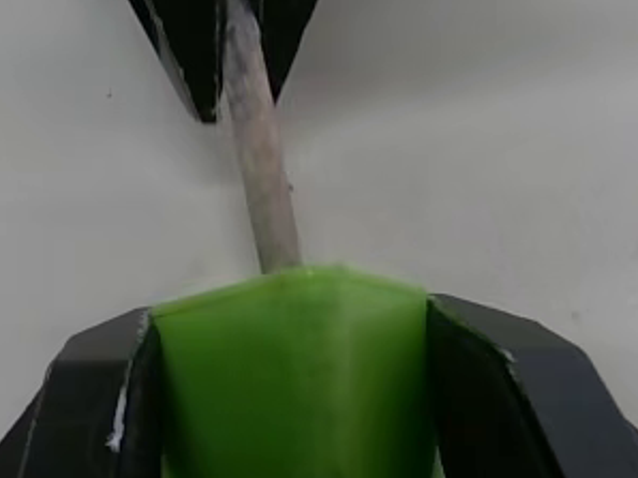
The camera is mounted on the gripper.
**Question:** Find the distance between point (x=362, y=232) and the camera. In centimetres, please. Reply in plain English.
**Answer:** Somewhere near 11.0cm.

**Question:** distance point (x=362, y=232) and point (x=127, y=245)
In centimetres, please. Reply in plain English.
**Answer:** That's roughly 3.0cm.

**Question:** Which is the more faraway one, point (x=131, y=453) or point (x=127, y=245)? Reply in plain English.
**Answer:** Probably point (x=127, y=245).

**Question:** How far from the camera would you say point (x=99, y=397) is, in centimetres? Reply in plain English.
**Answer:** 7.2cm.

**Question:** Please report the distance between the lens and point (x=200, y=204). In centimetres, please. Reply in plain English.
**Answer:** The camera is 10.8cm from point (x=200, y=204).

